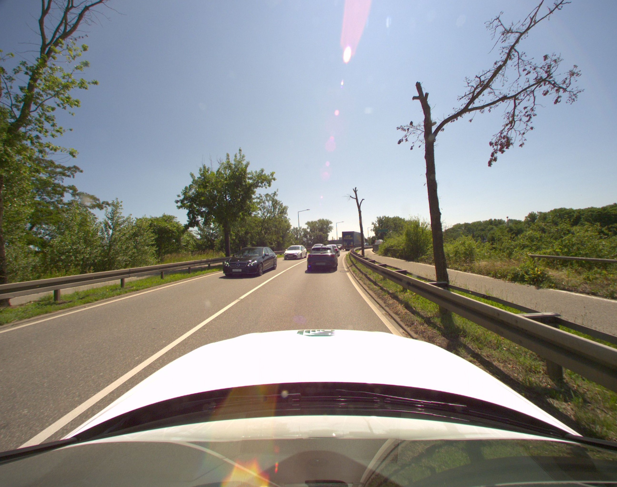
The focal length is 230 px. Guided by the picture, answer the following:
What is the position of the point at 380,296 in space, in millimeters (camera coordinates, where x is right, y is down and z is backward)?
(1789, 1421, -6072)

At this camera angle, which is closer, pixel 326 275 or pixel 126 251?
pixel 326 275

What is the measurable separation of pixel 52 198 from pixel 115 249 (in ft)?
23.5

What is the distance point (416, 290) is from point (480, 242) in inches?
311

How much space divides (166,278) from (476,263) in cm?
1275

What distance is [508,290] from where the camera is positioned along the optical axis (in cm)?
583

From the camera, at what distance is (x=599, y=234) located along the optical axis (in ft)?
21.2

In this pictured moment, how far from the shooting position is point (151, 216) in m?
23.8

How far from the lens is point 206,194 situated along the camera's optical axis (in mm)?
15454

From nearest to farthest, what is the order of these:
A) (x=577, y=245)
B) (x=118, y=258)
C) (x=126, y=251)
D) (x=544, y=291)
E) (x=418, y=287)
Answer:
(x=418, y=287) < (x=544, y=291) < (x=577, y=245) < (x=118, y=258) < (x=126, y=251)

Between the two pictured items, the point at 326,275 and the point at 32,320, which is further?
the point at 326,275

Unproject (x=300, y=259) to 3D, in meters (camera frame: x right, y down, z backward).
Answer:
(-1.26, 1.71, -22.67)

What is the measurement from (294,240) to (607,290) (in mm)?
44589

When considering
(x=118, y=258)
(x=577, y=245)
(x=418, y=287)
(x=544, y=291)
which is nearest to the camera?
(x=418, y=287)

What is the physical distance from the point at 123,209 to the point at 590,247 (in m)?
22.4

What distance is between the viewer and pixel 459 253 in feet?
34.3

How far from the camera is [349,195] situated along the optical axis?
1766cm

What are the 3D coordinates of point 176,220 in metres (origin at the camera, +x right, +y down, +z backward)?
(-14.81, -2.37, -25.06)

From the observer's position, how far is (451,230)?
24.0 meters

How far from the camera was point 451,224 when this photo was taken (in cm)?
2364

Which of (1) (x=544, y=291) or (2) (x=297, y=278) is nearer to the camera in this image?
(1) (x=544, y=291)

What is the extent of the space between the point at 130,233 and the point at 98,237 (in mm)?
1689

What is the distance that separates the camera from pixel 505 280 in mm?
6954
